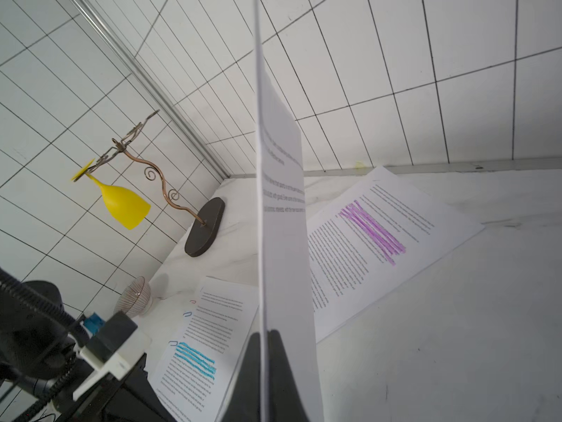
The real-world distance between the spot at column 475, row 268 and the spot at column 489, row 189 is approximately 5.0 inches.
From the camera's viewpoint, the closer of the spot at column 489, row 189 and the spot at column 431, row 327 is the spot at column 431, row 327.
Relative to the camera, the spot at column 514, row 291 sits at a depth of 11.1 inches.
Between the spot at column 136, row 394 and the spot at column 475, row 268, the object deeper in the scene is the spot at column 475, row 268.
